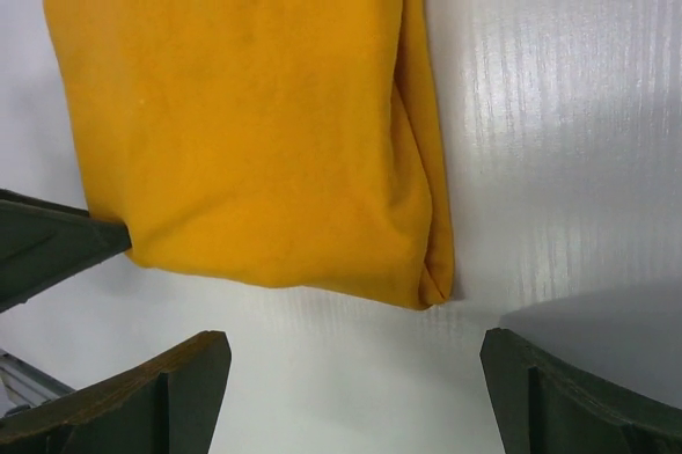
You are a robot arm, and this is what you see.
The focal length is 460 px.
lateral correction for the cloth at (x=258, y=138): Left: 4 cm
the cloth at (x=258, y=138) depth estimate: 18 cm
